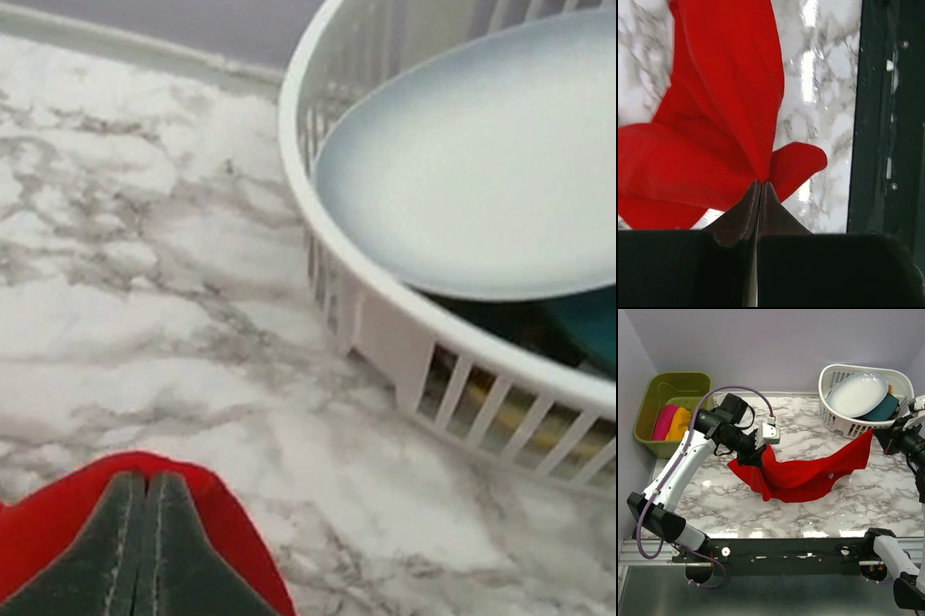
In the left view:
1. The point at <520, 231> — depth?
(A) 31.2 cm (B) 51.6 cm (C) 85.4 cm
(B)
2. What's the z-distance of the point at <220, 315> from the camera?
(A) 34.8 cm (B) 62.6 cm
(B)
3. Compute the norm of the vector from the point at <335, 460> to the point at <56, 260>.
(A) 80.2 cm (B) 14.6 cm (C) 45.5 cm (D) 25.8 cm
(D)
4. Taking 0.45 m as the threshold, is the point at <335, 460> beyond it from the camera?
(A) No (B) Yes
(B)
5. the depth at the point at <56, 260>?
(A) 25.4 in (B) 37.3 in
(A)
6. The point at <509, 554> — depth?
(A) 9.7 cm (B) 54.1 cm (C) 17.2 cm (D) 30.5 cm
(B)
